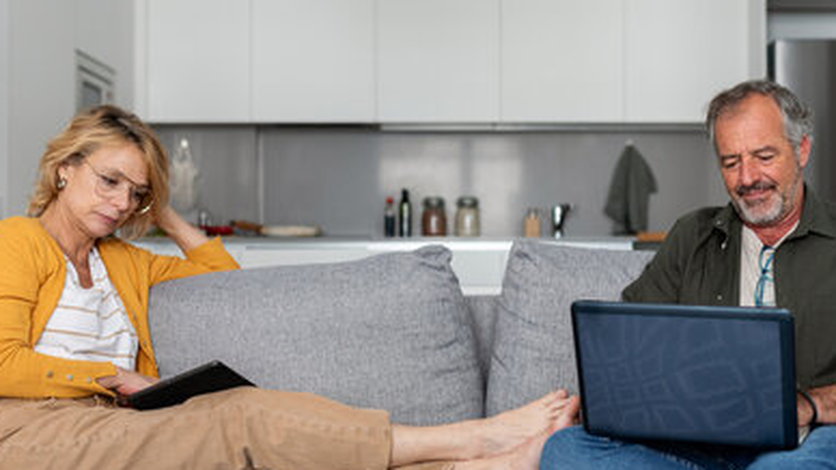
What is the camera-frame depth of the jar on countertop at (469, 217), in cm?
548.8
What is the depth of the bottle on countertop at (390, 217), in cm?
551.6
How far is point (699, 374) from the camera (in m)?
1.404
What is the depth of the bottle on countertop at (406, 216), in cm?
548.4
